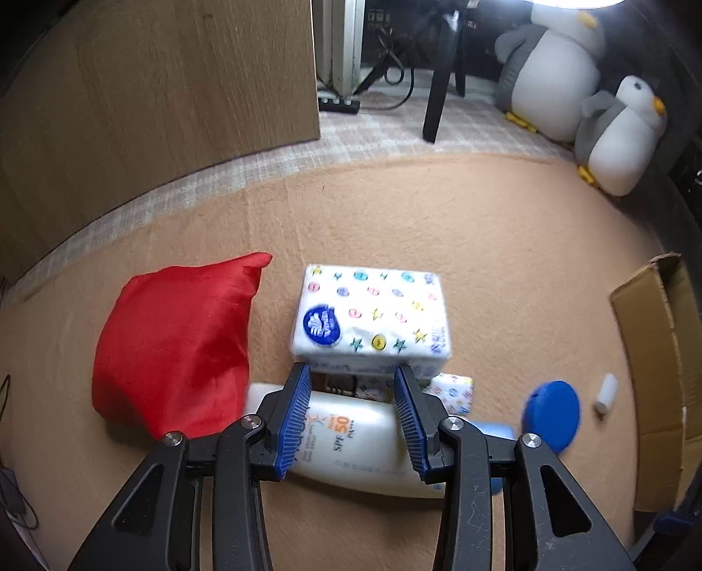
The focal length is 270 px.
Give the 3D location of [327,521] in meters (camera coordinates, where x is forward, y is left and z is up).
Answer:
(0.124, 0.014, -0.141)

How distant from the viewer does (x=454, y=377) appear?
13.9 cm

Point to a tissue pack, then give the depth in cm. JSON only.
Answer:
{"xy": [373, 314], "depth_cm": 13.0}

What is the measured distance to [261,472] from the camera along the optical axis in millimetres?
65

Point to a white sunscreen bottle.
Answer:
(351, 444)

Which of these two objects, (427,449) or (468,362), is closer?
(427,449)

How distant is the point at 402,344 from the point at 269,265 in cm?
11.6

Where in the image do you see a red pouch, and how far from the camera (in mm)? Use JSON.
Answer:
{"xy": [175, 346], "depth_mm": 119}

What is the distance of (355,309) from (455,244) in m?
0.115

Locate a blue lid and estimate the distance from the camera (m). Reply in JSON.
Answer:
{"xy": [553, 415], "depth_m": 0.136}

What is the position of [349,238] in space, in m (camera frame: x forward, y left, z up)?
(0.200, 0.000, 0.042)

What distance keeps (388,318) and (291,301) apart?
0.077 m

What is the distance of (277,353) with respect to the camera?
0.166 meters

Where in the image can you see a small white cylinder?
(606,392)

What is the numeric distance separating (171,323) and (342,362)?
0.310 feet

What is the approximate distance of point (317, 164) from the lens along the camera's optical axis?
0.769 feet

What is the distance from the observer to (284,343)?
0.169 meters

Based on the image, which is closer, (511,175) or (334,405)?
(334,405)

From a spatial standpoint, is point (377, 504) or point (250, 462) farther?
point (377, 504)

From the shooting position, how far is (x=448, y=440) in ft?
0.234

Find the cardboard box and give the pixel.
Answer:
(649, 351)

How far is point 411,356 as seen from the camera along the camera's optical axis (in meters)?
0.121

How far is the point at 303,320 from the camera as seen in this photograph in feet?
0.425
